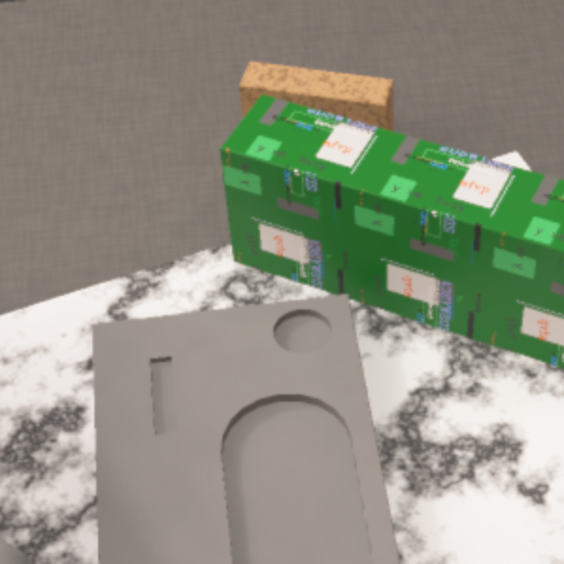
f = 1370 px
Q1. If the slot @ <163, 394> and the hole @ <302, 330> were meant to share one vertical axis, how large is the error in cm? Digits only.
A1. 6.7

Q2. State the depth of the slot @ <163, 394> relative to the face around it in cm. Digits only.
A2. 0.3

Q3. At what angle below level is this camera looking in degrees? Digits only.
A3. 47

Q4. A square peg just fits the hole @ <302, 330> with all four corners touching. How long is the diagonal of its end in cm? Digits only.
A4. 2.6

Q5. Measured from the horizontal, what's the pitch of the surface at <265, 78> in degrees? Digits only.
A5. 2

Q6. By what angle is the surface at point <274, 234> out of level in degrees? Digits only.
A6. 90

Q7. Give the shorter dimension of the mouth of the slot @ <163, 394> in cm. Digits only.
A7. 0.9

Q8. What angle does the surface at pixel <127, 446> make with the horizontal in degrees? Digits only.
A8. 0

